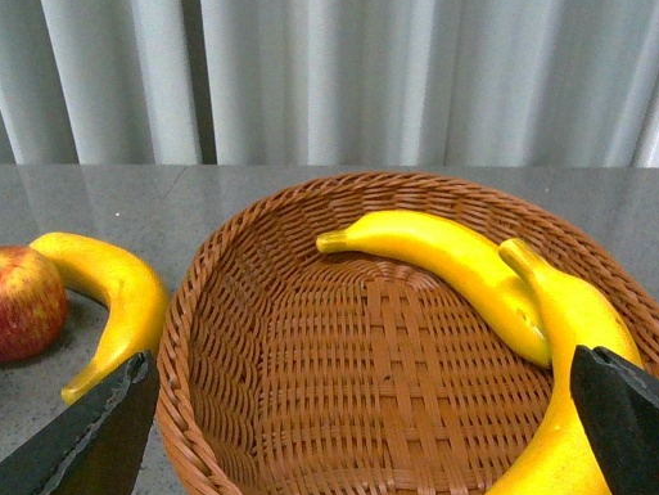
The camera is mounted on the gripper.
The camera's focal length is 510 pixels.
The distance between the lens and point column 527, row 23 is 56.9 cm.
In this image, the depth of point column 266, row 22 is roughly 57.1 cm.
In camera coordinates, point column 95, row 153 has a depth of 62.1 cm.
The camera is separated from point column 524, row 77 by 59.8 cm.
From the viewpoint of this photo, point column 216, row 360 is 27.1 cm away.
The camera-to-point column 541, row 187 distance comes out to 58.1 cm.
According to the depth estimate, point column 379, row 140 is 65.2 cm from the camera.
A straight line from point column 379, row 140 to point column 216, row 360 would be 44.6 cm long.
